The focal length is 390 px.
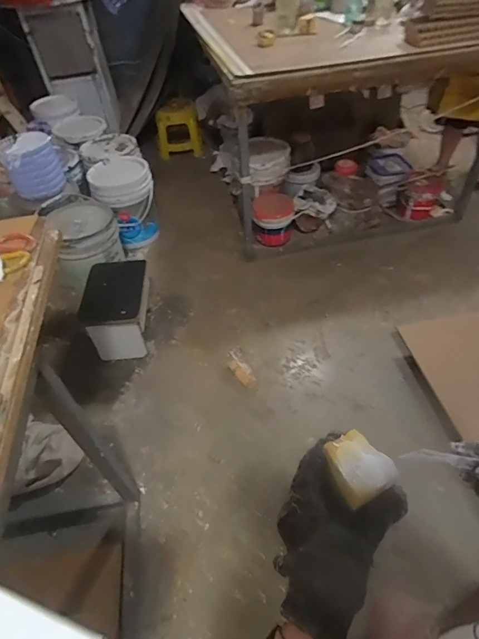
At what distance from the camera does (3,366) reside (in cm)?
59.6

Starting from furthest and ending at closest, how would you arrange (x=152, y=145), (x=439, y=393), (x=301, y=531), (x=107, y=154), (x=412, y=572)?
(x=152, y=145), (x=107, y=154), (x=439, y=393), (x=412, y=572), (x=301, y=531)

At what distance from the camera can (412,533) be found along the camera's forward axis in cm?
114.9

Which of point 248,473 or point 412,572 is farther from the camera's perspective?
point 248,473

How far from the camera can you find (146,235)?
204.7 cm

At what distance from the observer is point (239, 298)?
1815 millimetres

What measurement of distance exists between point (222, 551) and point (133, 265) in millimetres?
1120

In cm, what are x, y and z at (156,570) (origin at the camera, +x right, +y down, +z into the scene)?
(-24.5, 73.7, 115.0)

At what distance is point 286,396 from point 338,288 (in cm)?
57.9

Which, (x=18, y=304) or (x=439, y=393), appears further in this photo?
(x=439, y=393)

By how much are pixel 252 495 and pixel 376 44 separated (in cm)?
176.3

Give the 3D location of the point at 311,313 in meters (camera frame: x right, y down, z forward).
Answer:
(0.314, -0.028, 1.717)

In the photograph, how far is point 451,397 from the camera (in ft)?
4.76

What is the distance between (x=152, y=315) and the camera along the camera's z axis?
178.2 cm

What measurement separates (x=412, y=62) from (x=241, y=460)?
154.6 centimetres

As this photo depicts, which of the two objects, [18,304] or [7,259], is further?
[7,259]

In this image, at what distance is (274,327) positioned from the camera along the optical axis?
5.411 feet

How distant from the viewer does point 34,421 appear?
131.7 cm

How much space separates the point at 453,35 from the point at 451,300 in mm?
1005

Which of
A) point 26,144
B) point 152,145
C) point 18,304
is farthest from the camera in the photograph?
point 152,145

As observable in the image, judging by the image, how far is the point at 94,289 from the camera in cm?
149.2

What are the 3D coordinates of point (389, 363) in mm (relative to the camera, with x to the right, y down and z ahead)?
(607, 180, 1586)

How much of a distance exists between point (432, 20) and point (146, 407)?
5.845ft
